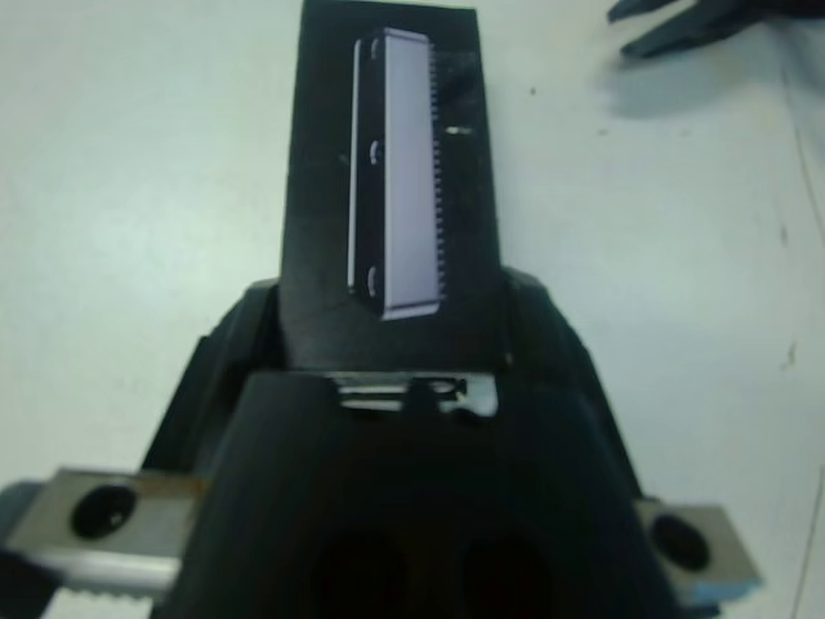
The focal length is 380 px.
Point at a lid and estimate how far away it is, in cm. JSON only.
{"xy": [388, 129], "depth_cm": 10.2}
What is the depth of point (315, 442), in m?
0.049
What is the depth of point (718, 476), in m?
0.140
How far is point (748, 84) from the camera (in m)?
0.156
